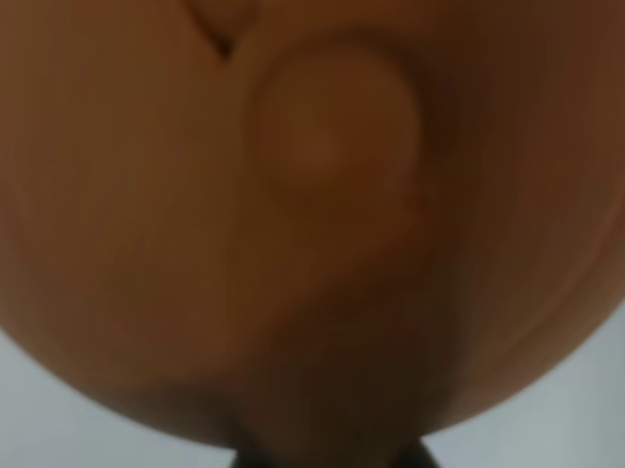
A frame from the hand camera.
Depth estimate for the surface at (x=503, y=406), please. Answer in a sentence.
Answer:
The camera is 23.5 centimeters from the surface at (x=503, y=406).
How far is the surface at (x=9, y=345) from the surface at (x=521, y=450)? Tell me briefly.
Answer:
Somewhere around 12.0 centimeters.
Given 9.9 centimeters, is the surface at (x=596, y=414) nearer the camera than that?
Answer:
No.
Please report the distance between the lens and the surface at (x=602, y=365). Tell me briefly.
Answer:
23.5 centimeters, roughly.
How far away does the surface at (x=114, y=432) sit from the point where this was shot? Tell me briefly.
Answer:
Looks like 22.3 centimeters.
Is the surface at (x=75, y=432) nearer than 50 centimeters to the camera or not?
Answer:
Yes.
